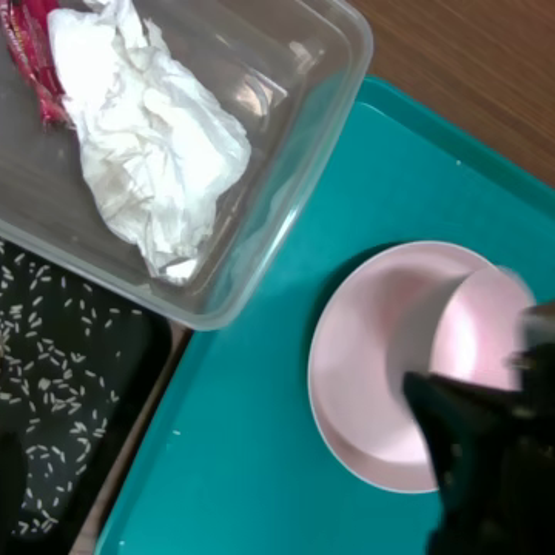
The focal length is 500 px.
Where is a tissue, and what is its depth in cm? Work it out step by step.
Position in the image: (164, 144)
Opposite edges: (84, 176), (197, 80)
Apparent size = √((197 − 84)² + (176 − 80)²) = 148 px
True size ≈ 8.7 cm
Distance from the camera = focal length × true size ÷ apparent size = 500 × 8.7 ÷ 148 = 29.4 cm
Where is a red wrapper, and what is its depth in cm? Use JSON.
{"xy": [37, 54], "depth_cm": 27.6}
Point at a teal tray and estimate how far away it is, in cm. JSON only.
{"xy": [239, 486], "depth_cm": 35.9}
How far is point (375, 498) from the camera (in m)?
0.386
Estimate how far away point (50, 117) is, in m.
0.284
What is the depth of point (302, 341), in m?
0.366
